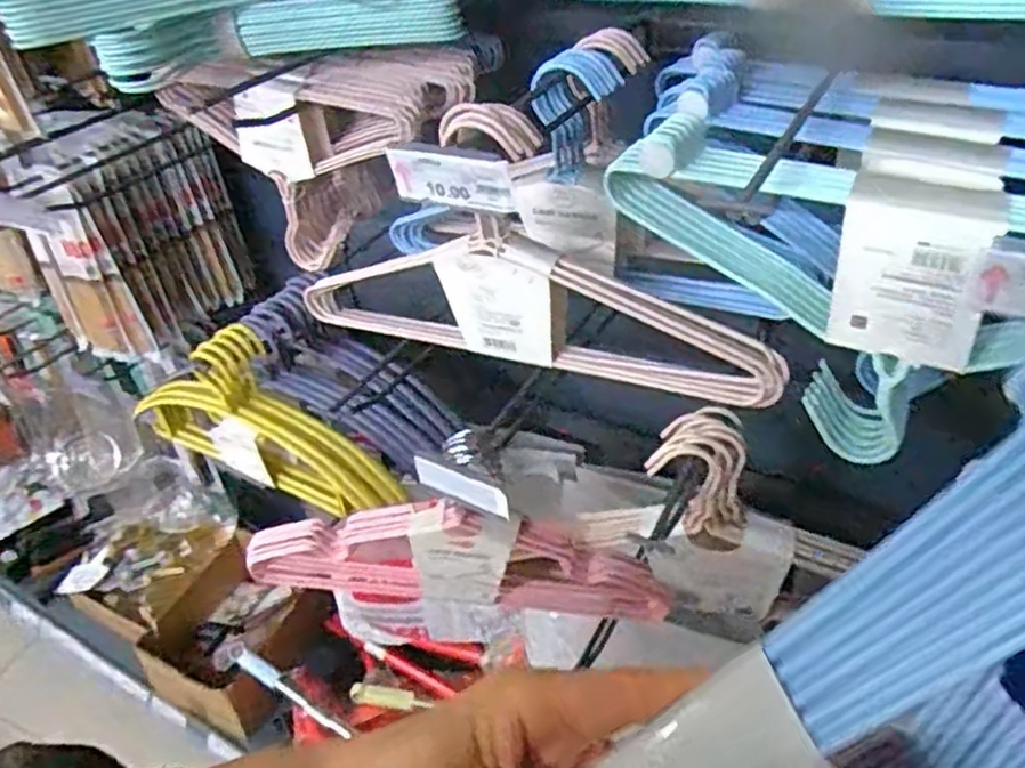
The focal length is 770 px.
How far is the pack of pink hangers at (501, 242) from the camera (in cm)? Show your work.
Edges: (310, 285), (787, 387)
Real size ≈ 35.9 cm
Apparent size = √((787 − 310)² + (387 − 285)²) = 488 px
Depth = focal length × real size / apparent size = 770 × 35.9 / 488 = 56.6 cm
